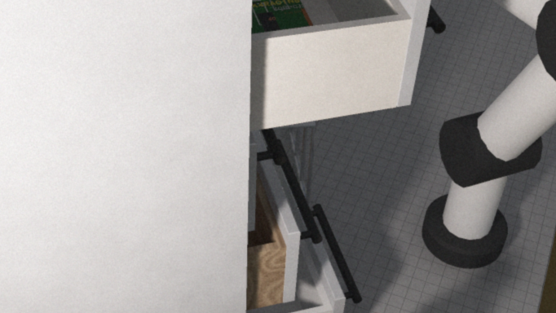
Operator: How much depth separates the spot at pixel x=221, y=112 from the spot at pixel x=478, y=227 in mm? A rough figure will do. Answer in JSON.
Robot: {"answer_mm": 415}
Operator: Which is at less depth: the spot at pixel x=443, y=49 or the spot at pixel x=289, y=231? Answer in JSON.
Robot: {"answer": "spot at pixel x=289, y=231"}
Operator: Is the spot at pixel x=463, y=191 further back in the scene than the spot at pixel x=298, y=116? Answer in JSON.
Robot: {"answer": true}
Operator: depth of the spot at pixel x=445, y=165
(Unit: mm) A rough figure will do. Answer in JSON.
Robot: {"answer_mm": 1003}
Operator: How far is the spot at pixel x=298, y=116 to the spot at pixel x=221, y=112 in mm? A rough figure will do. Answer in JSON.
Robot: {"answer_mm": 79}
